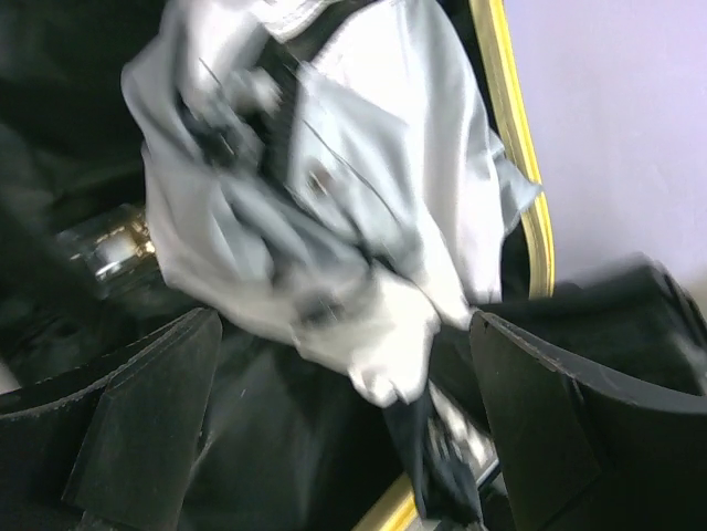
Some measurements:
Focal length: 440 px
**Estimate, in the real 3D scene, the distance from the spot at <98, 354> to the spot at <644, 485>.**
Estimated: 26.4 centimetres.

**Let me know the depth of the spot at <91, 222>.**
I'd say 23.3 centimetres.

**How far away from the viewer does the spot at <98, 354> sit?**
It's about 24.7 centimetres away.

**Looking at this photo, what's the depth of the spot at <676, 202>?**
Roughly 55.9 centimetres.

**From where the camera sits, does the spot at <18, 129> lie nearer than the spot at <644, 485>? Answer yes or no.**
No.

**Does the spot at <486, 365> lie beyond 22 centimetres of the camera? Answer yes or no.**
No.

